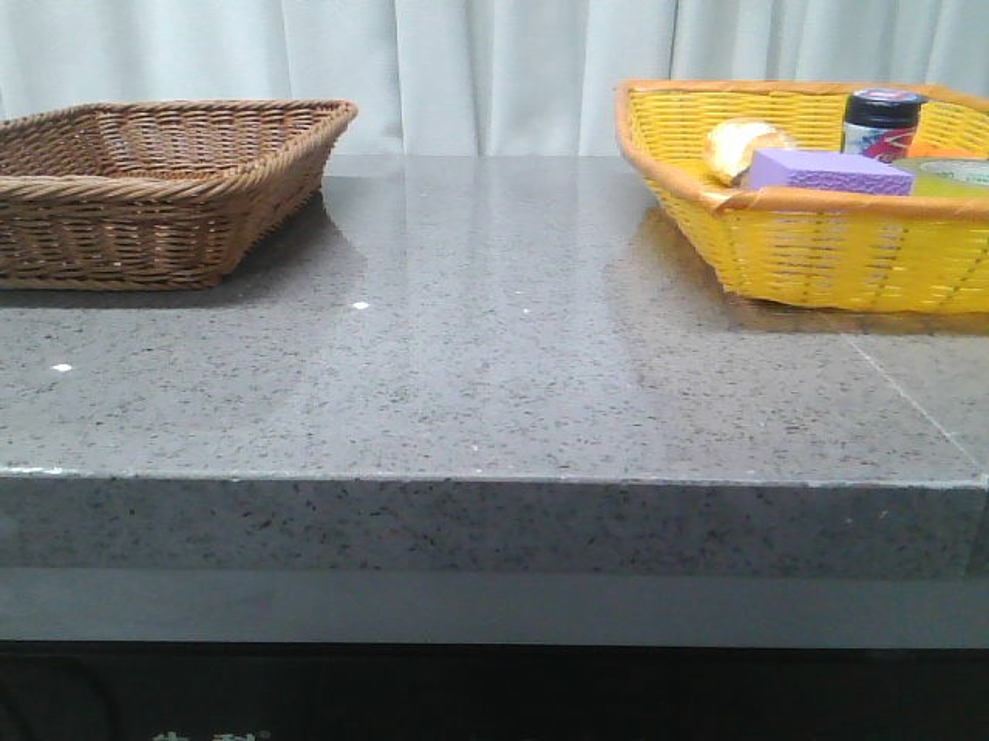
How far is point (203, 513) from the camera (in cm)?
25.8
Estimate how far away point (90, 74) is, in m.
0.815
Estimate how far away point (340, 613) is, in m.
0.297
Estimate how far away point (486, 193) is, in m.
0.874
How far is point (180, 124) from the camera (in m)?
0.670
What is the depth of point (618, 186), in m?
0.841
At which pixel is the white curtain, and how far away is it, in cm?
(421, 77), 79.8 cm
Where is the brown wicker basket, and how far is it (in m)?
(269, 156), 0.669 m
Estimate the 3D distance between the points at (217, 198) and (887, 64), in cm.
76.3
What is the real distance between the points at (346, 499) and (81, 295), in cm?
24.8
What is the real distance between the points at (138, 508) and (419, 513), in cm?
9.5
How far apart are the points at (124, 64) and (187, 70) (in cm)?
6.6
